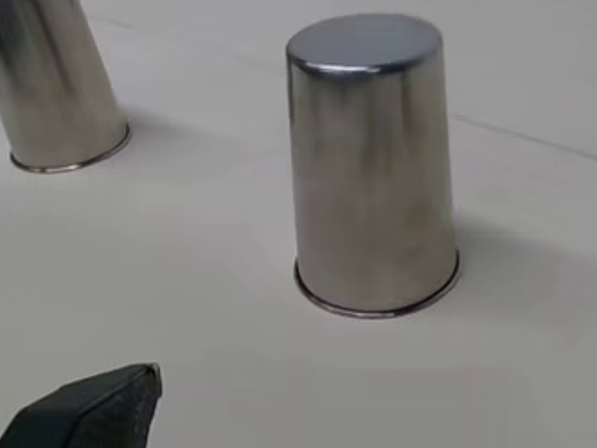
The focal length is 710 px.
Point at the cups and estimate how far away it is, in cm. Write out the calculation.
Location: (374, 170)
Edges: (292, 169), (448, 161)
Size in the image = sqrt((448 - 292)**2 + (169 - 161)**2) = 156 px
Actual size ~ 4.8 cm
Depth = focal length * actual size / size in the image = 710 * 4.8 / 156 = 21.8 cm
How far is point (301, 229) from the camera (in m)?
0.235
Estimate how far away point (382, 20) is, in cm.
21.0
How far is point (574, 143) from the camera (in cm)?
30.3
